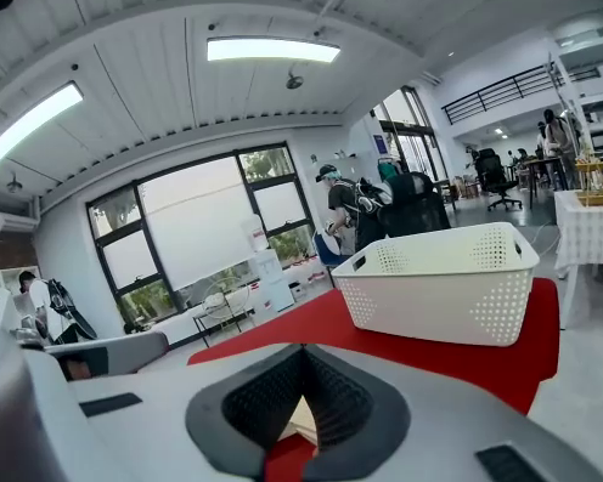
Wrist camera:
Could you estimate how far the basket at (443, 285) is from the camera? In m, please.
0.23 m.

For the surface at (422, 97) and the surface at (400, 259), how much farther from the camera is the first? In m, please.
By about 3.89 m.

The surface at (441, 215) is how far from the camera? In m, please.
The camera is 0.95 m from the surface at (441, 215).

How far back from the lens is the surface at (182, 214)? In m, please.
The surface at (182, 214) sits about 2.63 m away.

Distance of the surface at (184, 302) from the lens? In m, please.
2.55 m from the camera.

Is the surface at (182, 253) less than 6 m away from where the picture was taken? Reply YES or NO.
YES.

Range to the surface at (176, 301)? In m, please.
2.49 m.

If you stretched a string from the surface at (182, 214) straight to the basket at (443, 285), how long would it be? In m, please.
Around 3.21 m.

